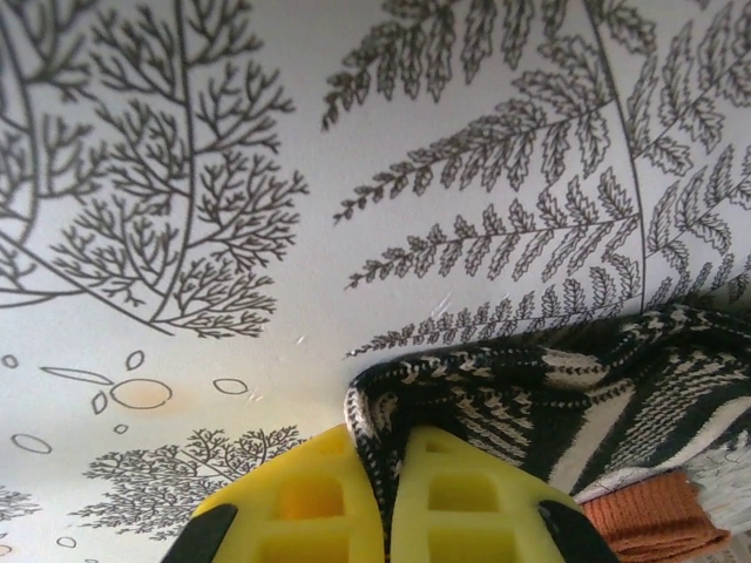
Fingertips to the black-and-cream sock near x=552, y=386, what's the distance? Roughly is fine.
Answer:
0.04 meters.
